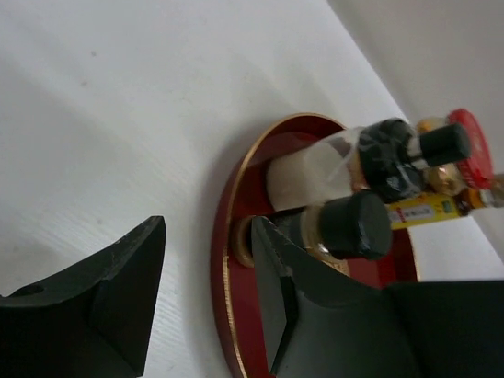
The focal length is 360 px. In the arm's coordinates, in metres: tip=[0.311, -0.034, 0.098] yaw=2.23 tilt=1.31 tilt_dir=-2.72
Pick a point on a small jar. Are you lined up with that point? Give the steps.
Small jar: pixel (449, 178)
Spot straight below the gripper: (112, 250)
Offset right in the picture ≈ 0.205 m
Offset up in the picture ≈ 0.059 m
Picture right, in the arm's axes = (cos(yaw), sin(yaw)) = (cos(2.23), sin(2.23)) = (-0.612, 0.790)
Picture up, in the arm's axes = (-sin(yaw), cos(yaw)) = (-0.790, -0.612)
Move = offset right × picture right + offset up × picture up = 0.205 × (-0.612, 0.790) + 0.059 × (-0.790, -0.612) = (-0.172, 0.126) m
Goal = tip + move = (0.311, -0.034) + (-0.172, 0.126) = (0.139, 0.092) m
Length of the move = √((-0.172)² + 0.126²) = 0.213 m
Lined up (within 0.02 m)? 0.213 ≥ 0.02, so no
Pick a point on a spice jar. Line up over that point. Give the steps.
Spice jar: pixel (382, 156)
Spot straight below the gripper: (112, 250)
Offset right in the picture ≈ 0.127 m
Offset up in the picture ≈ 0.060 m
Picture right, in the arm's axes = (cos(yaw), sin(yaw)) = (cos(2.23), sin(2.23)) = (-0.612, 0.790)
Picture up, in the arm's axes = (-sin(yaw), cos(yaw)) = (-0.790, -0.612)
Move = offset right × picture right + offset up × picture up = 0.127 × (-0.612, 0.790) + 0.060 × (-0.790, -0.612) = (-0.125, 0.064) m
Goal = tip + move = (0.311, -0.034) + (-0.125, 0.064) = (0.186, 0.030) m
Length of the move = √((-0.125)² + 0.064²) = 0.140 m
Lined up already (within 0.02 m)? 0.140 ≥ 0.02, so no
